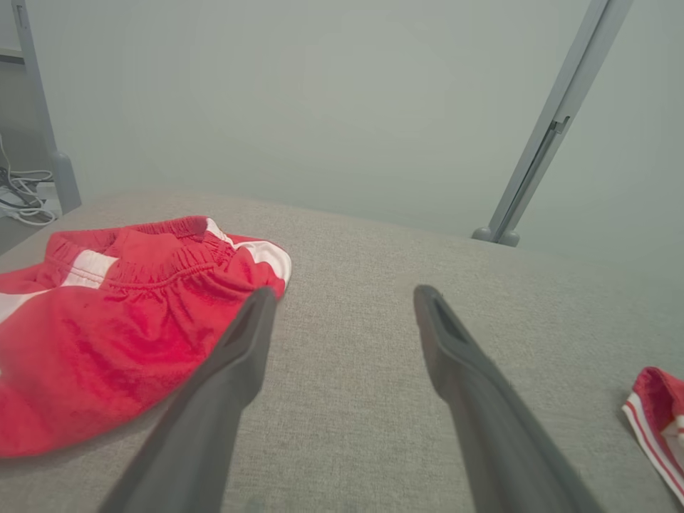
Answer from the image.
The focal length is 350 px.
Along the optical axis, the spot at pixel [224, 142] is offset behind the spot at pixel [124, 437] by 542 mm.
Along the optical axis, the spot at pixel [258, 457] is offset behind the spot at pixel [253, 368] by 103 mm.
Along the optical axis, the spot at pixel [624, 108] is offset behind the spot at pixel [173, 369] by 473 mm.
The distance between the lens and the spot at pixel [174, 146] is 733 mm.
